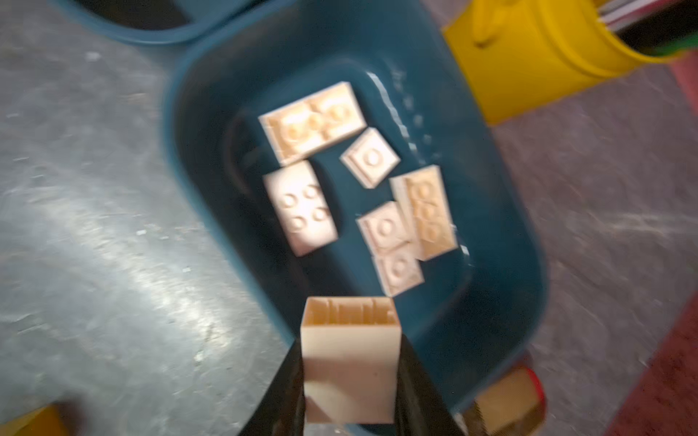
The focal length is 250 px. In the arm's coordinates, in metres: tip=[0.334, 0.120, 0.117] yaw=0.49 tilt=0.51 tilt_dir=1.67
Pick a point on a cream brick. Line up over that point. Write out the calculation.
Cream brick: pixel (349, 340)
Going straight down, the gripper lands at: (342, 351)
Gap right in the picture ≈ -0.001 m
Gap up in the picture ≈ 0.013 m
Picture right, in the arm's axes = (cos(yaw), sin(yaw)) = (cos(0.49), sin(0.49)) = (0.882, 0.471)
Picture up, in the arm's axes = (-sin(yaw), cos(yaw)) = (-0.471, 0.882)
Move = gap right × picture right + gap up × picture up = -0.001 × (0.882, 0.471) + 0.013 × (-0.471, 0.882) = (-0.007, 0.011) m
New position = tip + move = (0.334, 0.120) + (-0.007, 0.011) = (0.327, 0.131) m
Distance to move = √((-0.007)² + 0.011²) = 0.013 m
Lined up before the move (within 0.02 m)? 0.013 < 0.02, so yes
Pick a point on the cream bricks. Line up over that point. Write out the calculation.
Cream bricks: pixel (300, 208)
Going straight down, the gripper lands at: (342, 351)
Gap right in the picture ≈ -0.011 m
Gap up in the picture ≈ 0.054 m
Picture right, in the arm's axes = (cos(yaw), sin(yaw)) = (cos(0.49), sin(0.49)) = (0.882, 0.471)
Picture up, in the arm's axes = (-sin(yaw), cos(yaw)) = (-0.471, 0.882)
Move = gap right × picture right + gap up × picture up = -0.011 × (0.882, 0.471) + 0.054 × (-0.471, 0.882) = (-0.035, 0.042) m
New position = tip + move = (0.334, 0.120) + (-0.035, 0.042) = (0.299, 0.162) m
Distance to move = √((-0.035)² + 0.042²) = 0.055 m
Lined up before the move (within 0.02 m)? 0.055 ≥ 0.02, so no
